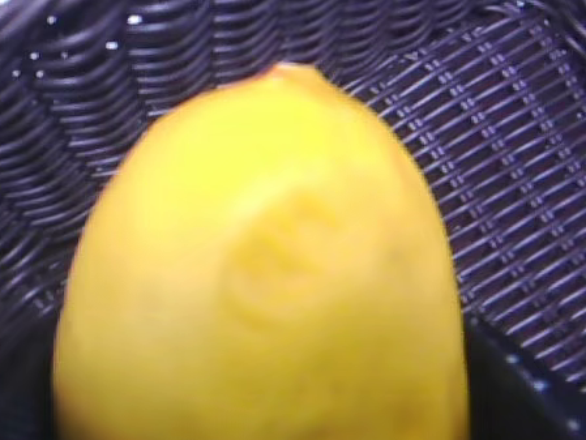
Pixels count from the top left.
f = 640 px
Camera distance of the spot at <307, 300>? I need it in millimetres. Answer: Roughly 89 millimetres.
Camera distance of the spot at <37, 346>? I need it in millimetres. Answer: Roughly 101 millimetres.
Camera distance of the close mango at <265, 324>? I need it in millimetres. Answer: Roughly 87 millimetres.
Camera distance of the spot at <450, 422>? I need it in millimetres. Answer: Roughly 100 millimetres.
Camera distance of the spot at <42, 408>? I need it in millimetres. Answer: Roughly 95 millimetres.
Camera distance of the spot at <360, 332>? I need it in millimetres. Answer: Roughly 92 millimetres.
